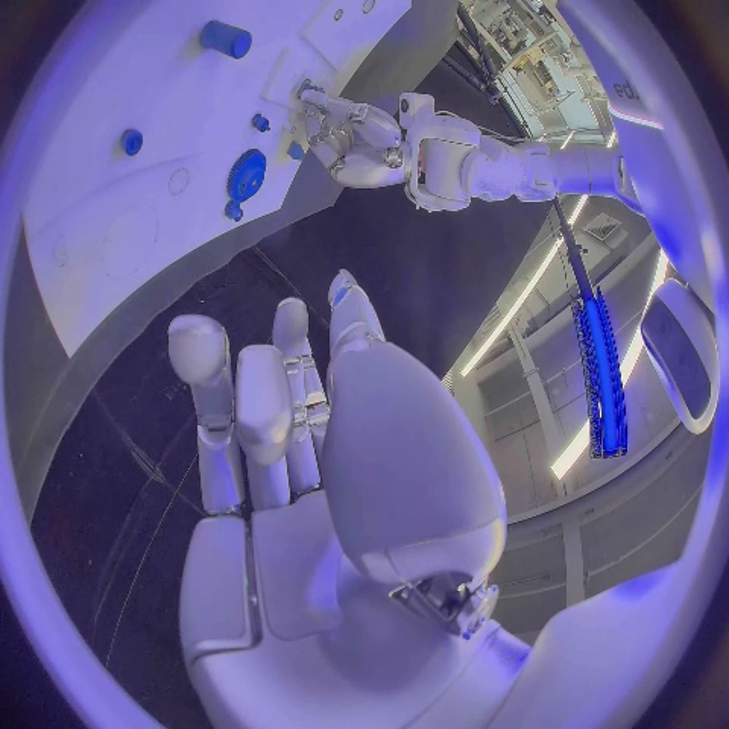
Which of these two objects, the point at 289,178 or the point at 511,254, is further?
the point at 511,254

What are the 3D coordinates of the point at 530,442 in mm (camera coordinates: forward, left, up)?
(2044, -2268, -831)

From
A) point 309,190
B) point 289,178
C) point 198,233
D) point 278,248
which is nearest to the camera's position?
point 198,233

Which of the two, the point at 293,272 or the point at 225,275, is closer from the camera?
the point at 225,275

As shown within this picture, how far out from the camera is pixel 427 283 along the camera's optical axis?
45.17 inches

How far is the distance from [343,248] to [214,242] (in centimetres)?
87.3

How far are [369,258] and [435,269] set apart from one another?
1.295 ft

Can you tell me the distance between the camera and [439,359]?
134.6 cm

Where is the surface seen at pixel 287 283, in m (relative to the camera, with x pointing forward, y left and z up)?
(0.853, 0.310, 0.286)

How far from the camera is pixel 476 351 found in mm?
2485

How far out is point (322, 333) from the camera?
36.28 inches

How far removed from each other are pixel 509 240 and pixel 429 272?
643 mm

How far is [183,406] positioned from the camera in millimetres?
543

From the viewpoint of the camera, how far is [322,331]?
0.923 metres

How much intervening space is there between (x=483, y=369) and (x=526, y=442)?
109.6 centimetres

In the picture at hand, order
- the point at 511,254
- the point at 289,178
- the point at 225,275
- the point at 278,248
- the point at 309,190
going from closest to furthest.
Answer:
1. the point at 289,178
2. the point at 309,190
3. the point at 225,275
4. the point at 278,248
5. the point at 511,254

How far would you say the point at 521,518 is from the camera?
118.5 centimetres

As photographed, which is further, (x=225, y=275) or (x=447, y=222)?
(x=447, y=222)

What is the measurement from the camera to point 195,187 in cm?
14.1

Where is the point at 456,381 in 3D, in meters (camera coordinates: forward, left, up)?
(2.422, -1.252, -0.186)

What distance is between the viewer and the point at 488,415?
267.6 cm

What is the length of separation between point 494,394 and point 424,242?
2.528 meters

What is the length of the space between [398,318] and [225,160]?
1.134 metres
